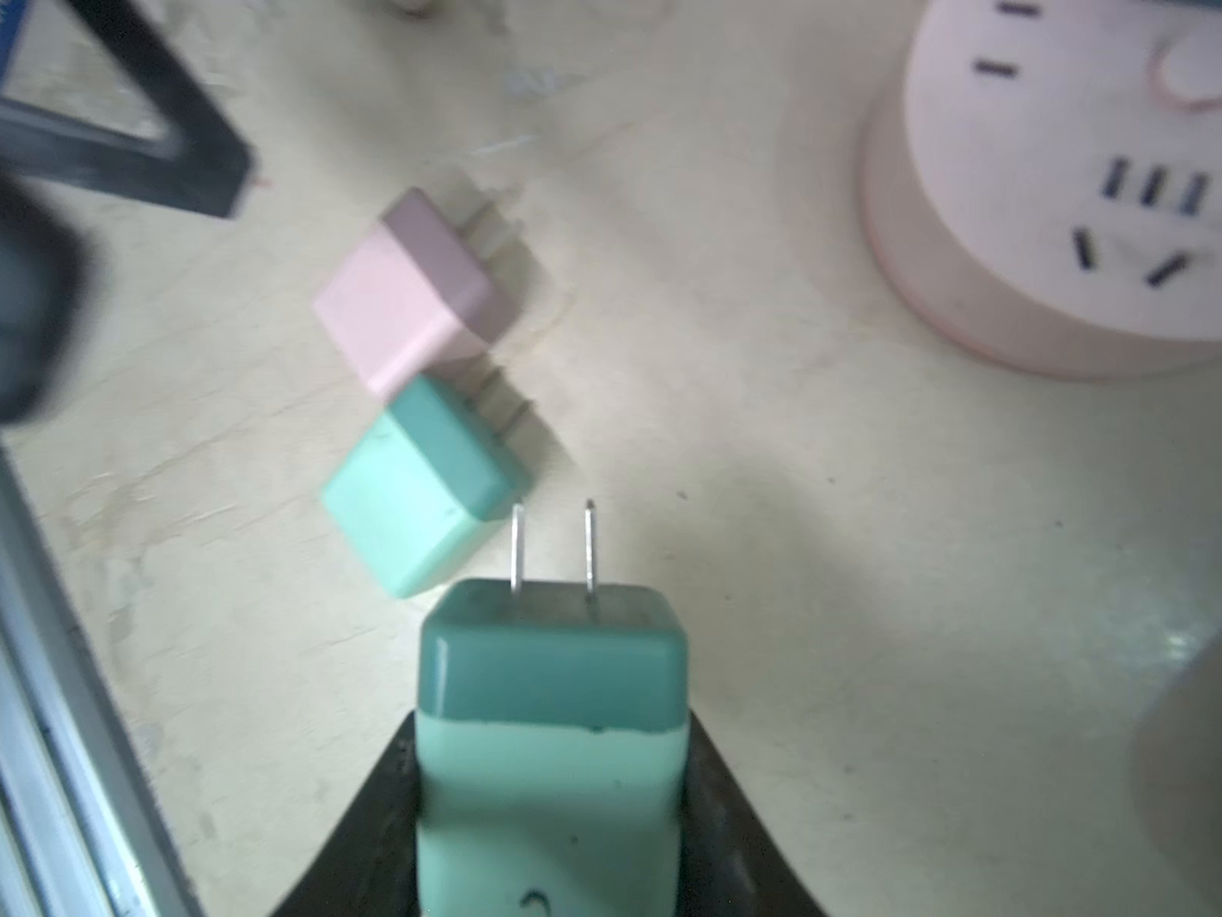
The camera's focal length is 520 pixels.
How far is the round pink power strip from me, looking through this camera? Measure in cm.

10.2

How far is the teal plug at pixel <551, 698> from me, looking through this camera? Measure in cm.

7.3

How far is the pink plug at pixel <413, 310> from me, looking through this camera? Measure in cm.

14.1

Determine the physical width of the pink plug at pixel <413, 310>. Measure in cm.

4.5

